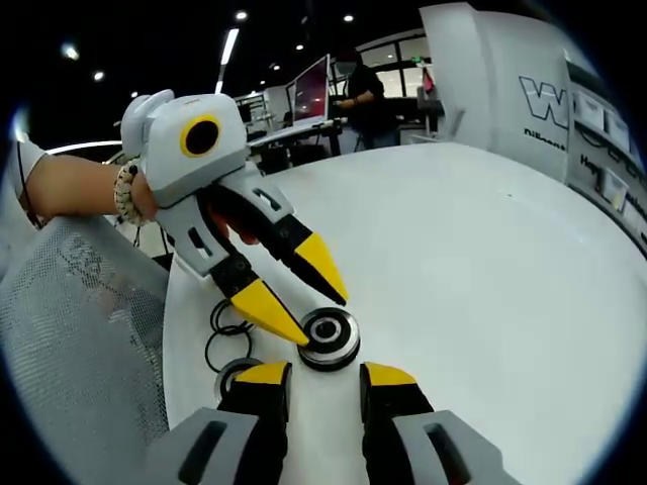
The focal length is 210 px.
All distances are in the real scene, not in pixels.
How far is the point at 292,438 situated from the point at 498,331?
0.163m

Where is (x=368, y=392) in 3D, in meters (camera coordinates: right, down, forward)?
(0.018, 0.058, 0.077)

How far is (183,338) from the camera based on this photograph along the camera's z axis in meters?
0.153

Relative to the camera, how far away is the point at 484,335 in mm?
120

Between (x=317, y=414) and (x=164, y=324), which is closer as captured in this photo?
(x=317, y=414)

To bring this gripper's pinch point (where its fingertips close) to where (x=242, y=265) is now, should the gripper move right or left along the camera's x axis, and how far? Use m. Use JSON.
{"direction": "left", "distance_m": 0.053}

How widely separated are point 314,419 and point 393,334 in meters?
0.079

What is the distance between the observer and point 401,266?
0.633 ft

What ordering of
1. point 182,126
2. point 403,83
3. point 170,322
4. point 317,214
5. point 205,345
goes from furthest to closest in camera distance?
1. point 403,83
2. point 317,214
3. point 170,322
4. point 205,345
5. point 182,126

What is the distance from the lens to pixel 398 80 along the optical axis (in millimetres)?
2311

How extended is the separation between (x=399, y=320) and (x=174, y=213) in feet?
0.583

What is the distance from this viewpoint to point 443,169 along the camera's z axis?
0.429 meters

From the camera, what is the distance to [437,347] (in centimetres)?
12.5

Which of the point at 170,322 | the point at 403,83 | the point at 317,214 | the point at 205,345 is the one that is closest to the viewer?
the point at 205,345

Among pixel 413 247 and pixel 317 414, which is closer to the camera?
pixel 317 414

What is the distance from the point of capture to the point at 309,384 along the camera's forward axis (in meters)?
0.120

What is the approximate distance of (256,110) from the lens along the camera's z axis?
378.2cm

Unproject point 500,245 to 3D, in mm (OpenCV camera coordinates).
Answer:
(211, -15, 193)

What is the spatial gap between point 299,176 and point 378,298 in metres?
0.392

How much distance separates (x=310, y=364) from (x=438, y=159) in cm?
62.2

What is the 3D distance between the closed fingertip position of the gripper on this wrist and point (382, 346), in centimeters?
3.6

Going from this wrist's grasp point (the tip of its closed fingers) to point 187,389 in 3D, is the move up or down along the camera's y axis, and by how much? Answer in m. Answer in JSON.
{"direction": "down", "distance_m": 0.039}

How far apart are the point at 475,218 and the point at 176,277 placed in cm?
41.2

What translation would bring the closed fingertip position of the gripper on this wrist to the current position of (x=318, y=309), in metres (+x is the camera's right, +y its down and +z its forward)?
(-0.009, -0.026, 0.018)

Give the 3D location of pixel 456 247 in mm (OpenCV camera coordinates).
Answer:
(143, -11, 203)

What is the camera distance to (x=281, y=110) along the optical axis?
13.116 feet

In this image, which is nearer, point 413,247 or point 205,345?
point 205,345
